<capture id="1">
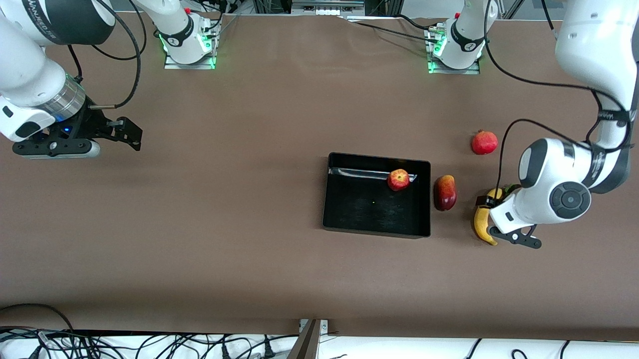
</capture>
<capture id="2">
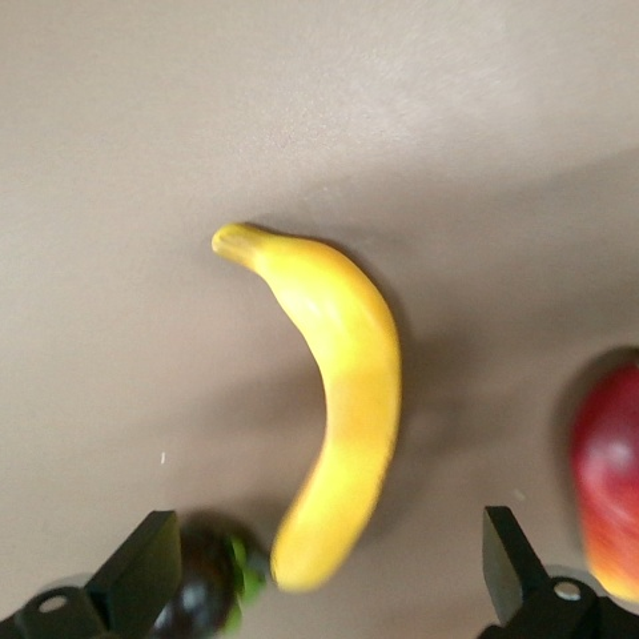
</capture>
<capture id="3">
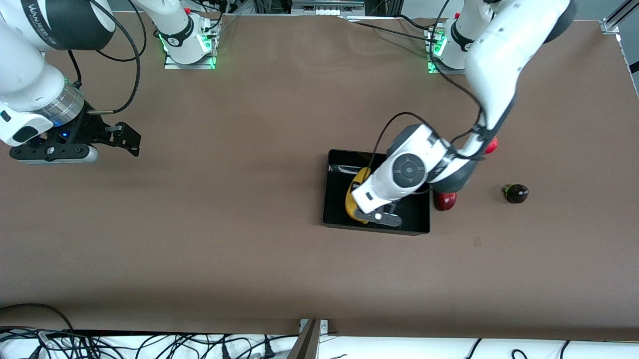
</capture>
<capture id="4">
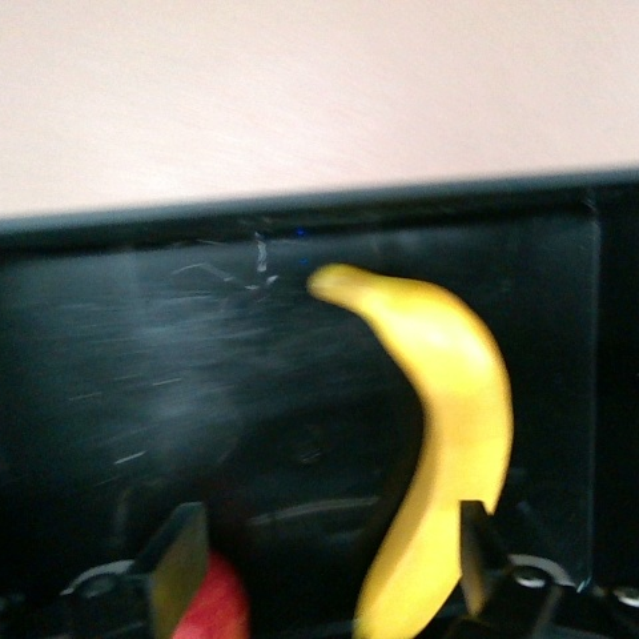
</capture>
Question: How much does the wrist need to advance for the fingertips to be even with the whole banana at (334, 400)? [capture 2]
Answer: I'd say 6.5 centimetres.

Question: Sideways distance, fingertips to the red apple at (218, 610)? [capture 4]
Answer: 5.8 centimetres left.

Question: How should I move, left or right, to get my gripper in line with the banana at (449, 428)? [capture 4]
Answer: Going by the photo, right.

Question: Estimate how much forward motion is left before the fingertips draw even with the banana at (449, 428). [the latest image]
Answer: 5.9 centimetres forward.

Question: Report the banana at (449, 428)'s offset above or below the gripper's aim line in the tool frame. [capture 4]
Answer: Nudge it 1.3 centimetres up.

